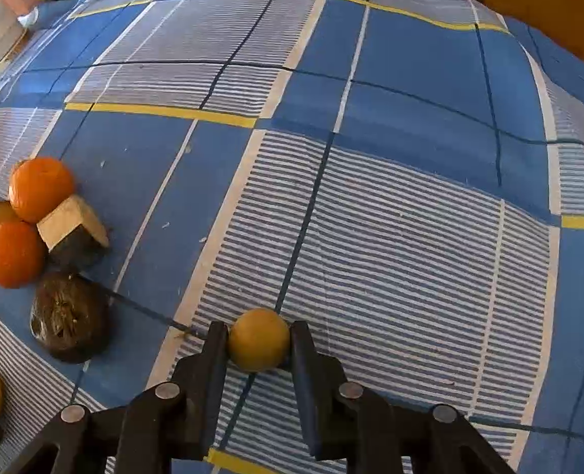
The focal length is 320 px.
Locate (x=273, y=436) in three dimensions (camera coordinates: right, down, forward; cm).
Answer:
(-0.6, 7.9, 10.6)

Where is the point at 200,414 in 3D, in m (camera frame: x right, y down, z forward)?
(-0.022, 0.045, 0.068)

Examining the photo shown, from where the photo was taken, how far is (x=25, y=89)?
20.6 cm

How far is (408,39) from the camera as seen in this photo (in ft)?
0.60

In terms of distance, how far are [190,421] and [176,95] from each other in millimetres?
181

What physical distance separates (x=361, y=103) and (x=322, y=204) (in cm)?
6.8

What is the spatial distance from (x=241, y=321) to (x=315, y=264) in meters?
0.04

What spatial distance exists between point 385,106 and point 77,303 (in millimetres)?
184

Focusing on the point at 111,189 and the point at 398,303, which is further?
the point at 111,189

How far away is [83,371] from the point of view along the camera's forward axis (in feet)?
0.39

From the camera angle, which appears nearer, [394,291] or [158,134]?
[394,291]

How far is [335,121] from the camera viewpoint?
15.8 centimetres

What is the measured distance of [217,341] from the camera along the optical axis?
0.335 feet

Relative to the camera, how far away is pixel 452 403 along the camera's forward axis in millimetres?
106

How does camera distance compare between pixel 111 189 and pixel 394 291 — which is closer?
pixel 394 291

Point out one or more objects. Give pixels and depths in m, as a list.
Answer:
- small round yellow fruit [258,339]: 0.107 m

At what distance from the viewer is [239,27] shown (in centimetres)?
19.7

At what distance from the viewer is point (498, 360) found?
111 millimetres
